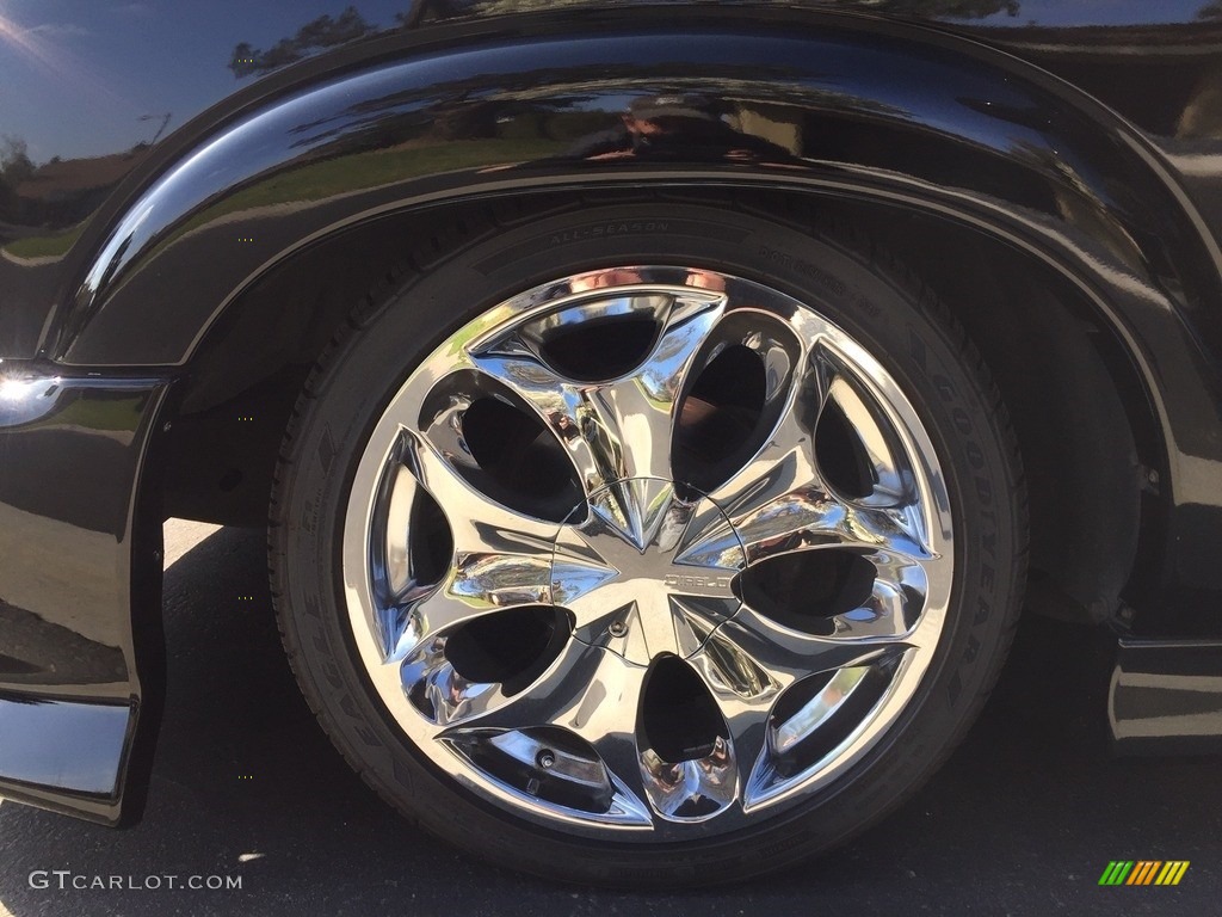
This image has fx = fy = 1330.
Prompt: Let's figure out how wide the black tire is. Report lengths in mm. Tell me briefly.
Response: Approximately 608 mm.

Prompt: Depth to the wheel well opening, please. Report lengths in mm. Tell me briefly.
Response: 1122 mm.

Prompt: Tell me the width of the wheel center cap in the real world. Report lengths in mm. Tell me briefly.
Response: Something like 154 mm.

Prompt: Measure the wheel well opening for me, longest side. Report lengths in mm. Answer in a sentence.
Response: My estimate is 805 mm.

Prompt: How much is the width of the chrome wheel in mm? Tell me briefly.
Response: roughly 506 mm

